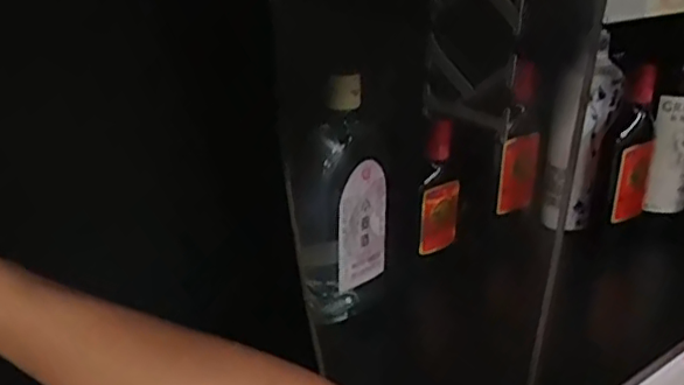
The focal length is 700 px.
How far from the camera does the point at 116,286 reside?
2.503ft

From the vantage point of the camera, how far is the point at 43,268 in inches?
30.41

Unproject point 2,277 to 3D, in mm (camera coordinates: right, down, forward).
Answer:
(-167, 42, 345)

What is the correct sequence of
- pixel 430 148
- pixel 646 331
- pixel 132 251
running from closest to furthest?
pixel 430 148 < pixel 132 251 < pixel 646 331

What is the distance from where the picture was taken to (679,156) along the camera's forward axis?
769 mm

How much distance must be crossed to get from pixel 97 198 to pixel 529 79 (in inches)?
17.88

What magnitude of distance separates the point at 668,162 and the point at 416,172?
0.31m

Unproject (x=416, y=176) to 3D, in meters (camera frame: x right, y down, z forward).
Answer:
(0.070, -0.015, 0.666)

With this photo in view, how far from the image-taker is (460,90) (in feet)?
1.14

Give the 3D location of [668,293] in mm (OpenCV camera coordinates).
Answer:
(368, 114, 790)

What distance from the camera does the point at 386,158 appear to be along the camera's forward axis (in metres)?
0.63

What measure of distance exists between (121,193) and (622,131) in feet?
1.68

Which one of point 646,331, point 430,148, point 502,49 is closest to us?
point 502,49

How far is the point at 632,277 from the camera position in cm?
79.5

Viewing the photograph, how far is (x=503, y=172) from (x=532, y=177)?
0.098 ft

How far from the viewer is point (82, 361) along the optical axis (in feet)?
1.10

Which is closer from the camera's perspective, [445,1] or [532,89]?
[445,1]

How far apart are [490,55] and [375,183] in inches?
10.74

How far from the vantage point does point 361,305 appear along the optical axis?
655 millimetres

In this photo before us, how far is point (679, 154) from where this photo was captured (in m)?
0.77

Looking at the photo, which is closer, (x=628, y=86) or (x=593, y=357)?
(x=628, y=86)

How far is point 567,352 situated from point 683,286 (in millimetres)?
211

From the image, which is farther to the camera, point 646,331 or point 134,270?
point 646,331
